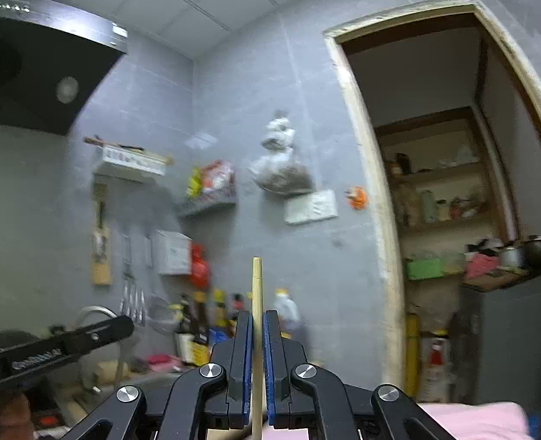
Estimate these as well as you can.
Q1. Between the surface at x=192, y=138 and the surface at x=154, y=366, which is nearer the lens?
A1. The surface at x=154, y=366.

Q2. How far is the surface at x=310, y=324 from me, looking through this camera? I need it in cm.
A2. 81.9 cm.

Q3. Give the depth of the surface at x=460, y=132 relative to the camera. I need it in cm.
A3. 169.3 cm.

Q4. how far past the surface at x=354, y=379 is the surface at x=429, y=78, depth-wise
I need it in cm.
A4. 92.4 cm.

Q5. How far does the surface at x=283, y=371 lie from the point of view of this shot? I need it in cm.
A5. 7.5 cm.

Q6. Please give distance of the surface at x=460, y=132 from the surface at x=154, y=366. I need it in cm.
A6. 250.2 cm.

